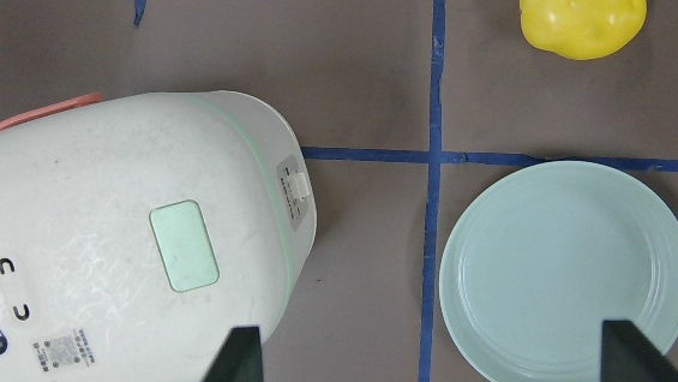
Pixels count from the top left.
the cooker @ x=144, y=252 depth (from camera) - 0.282 m.
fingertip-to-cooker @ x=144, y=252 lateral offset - 0.136 m left.
